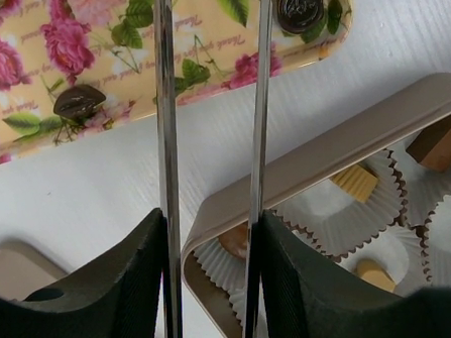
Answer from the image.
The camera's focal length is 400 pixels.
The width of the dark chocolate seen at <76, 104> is 2 centimeters.
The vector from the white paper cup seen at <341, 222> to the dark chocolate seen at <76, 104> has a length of 18 centimeters.
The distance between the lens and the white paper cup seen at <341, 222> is 24 centimeters.
